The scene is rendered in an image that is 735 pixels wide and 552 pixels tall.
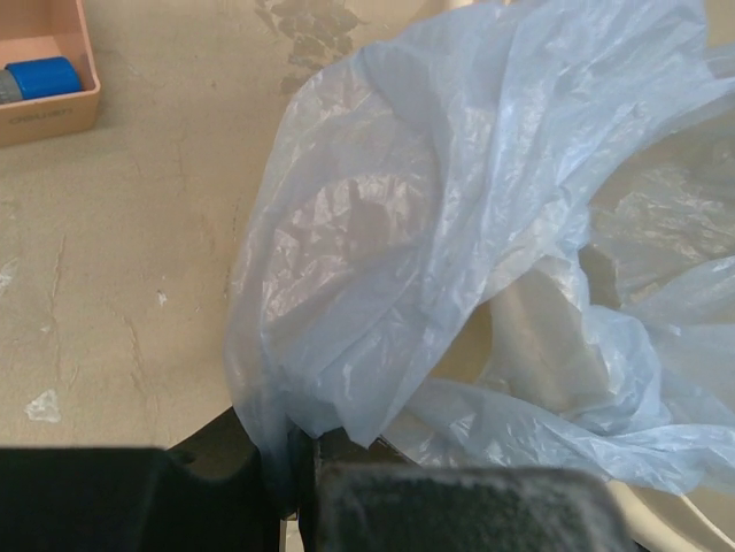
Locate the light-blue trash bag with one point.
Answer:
(410, 217)

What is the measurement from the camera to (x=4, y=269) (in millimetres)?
248

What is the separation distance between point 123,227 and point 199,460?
0.255 meters

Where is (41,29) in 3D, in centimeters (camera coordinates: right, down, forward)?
(-19.0, -14.4, 27.3)

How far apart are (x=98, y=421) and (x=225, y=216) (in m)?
0.146

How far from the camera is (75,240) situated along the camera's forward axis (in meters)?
0.270

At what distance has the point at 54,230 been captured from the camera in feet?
0.870

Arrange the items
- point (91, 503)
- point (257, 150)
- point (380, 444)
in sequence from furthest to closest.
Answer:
point (257, 150), point (380, 444), point (91, 503)

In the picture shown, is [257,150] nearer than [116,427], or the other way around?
[116,427]

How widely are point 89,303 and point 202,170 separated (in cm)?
11.2

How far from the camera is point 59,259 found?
0.263 meters

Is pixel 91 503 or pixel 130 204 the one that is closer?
pixel 91 503

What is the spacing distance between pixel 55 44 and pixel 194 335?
193mm

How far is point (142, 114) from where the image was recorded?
30.7cm

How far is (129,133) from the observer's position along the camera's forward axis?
0.300 metres

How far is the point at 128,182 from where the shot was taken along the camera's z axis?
293mm

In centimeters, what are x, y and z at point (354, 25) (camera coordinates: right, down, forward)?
(-1.2, -21.5, 42.4)

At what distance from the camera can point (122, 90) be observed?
0.303 meters
